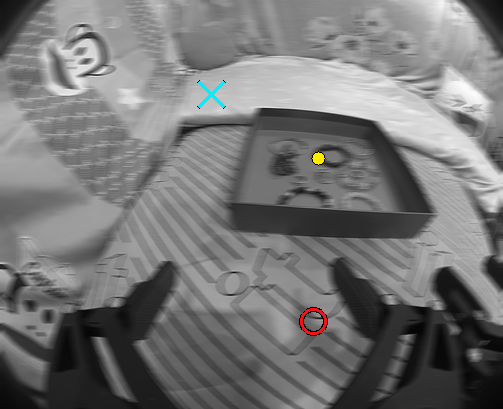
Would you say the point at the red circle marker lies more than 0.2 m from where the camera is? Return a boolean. false
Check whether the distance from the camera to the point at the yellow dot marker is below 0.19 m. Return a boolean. false
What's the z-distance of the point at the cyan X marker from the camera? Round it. Approximately 0.43 m.
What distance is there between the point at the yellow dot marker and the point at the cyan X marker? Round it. It's about 0.33 m.
